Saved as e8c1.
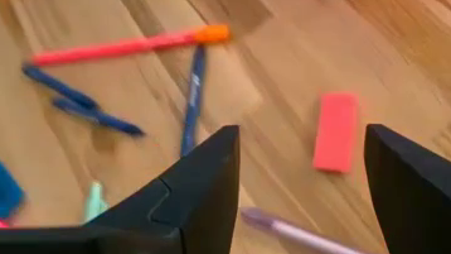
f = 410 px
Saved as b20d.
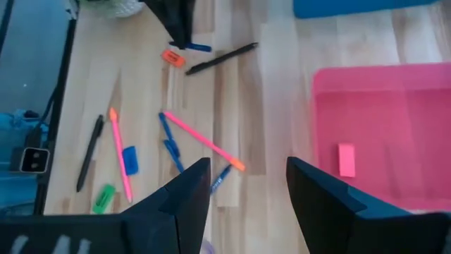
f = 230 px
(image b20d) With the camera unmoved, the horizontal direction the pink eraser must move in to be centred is left.
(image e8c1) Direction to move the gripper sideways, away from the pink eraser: left.
